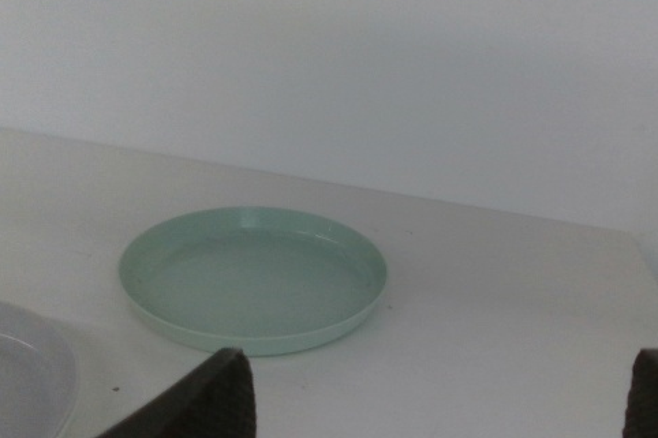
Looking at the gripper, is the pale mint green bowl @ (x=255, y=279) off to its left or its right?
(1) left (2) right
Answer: (1) left
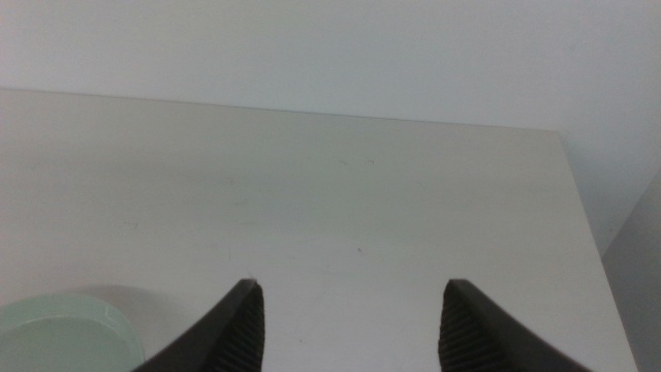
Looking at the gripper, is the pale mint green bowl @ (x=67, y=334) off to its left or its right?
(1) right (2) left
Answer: (2) left
